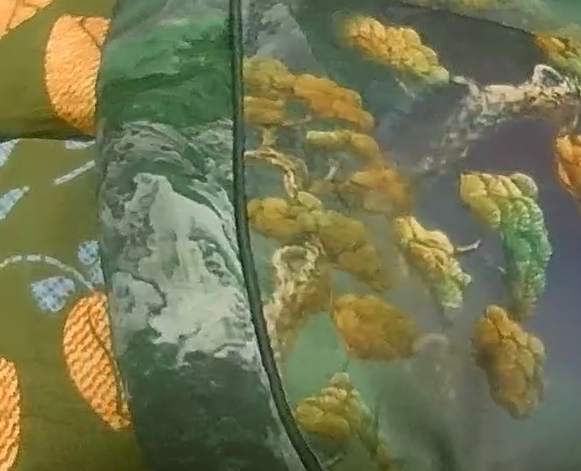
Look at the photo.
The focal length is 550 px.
the spot at pixel <317, 90> depth	14.3 centimetres
the spot at pixel <294, 418> z-depth	10.1 centimetres
distance from camera to the padded green landscape-print jacket at <460, 221>	13.0 centimetres
the spot at pixel <351, 212> range from camera	12.6 centimetres
